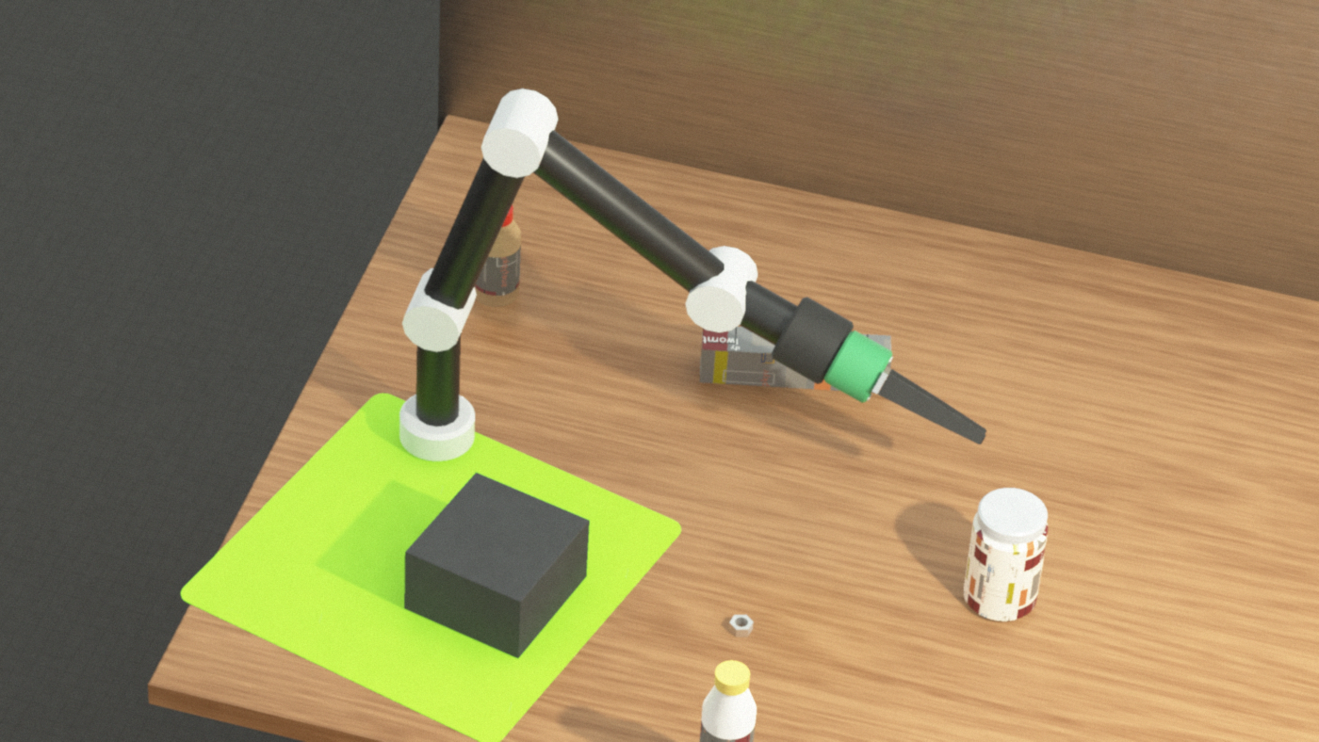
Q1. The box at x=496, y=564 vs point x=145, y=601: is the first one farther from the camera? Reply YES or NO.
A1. NO

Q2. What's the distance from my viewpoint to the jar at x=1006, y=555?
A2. 12.1 feet

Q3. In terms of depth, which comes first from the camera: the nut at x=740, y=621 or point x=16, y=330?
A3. the nut at x=740, y=621

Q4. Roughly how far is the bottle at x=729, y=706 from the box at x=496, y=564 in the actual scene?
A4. 1.0 feet

